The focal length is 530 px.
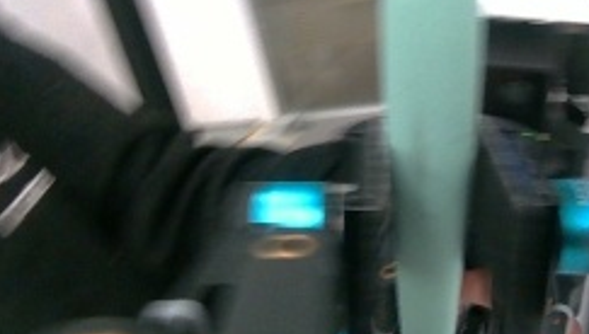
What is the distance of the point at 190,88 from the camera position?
9.942 feet

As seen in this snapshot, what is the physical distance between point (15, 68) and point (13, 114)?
0.110 ft

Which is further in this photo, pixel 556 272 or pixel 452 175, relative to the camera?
pixel 452 175

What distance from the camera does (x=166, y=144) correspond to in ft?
1.405

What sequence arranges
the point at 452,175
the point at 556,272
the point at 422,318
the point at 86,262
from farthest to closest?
1. the point at 86,262
2. the point at 422,318
3. the point at 452,175
4. the point at 556,272

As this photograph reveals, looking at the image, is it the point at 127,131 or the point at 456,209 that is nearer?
the point at 456,209

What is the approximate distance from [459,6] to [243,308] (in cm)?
5.8

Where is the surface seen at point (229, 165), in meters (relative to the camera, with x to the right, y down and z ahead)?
(-0.048, -0.001, 0.416)

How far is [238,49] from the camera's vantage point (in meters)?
2.797

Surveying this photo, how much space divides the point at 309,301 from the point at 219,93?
9.765ft

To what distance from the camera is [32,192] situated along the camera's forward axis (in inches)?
15.18

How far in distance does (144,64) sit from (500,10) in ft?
3.560

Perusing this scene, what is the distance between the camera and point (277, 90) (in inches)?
111.34

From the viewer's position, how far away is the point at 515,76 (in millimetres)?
143

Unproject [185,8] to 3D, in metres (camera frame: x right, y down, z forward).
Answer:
(-0.555, -0.827, 2.807)

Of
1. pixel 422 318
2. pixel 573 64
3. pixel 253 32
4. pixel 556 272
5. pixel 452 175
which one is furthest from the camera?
pixel 253 32

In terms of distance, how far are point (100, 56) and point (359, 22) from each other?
1.417m

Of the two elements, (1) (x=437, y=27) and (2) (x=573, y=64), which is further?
(2) (x=573, y=64)

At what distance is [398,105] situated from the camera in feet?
0.308

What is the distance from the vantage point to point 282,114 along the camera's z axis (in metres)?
2.888

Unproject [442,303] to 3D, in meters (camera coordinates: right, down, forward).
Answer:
(0.034, 0.031, 0.118)

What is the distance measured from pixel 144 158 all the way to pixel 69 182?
52mm

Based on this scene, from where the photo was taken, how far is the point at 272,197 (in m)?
0.085
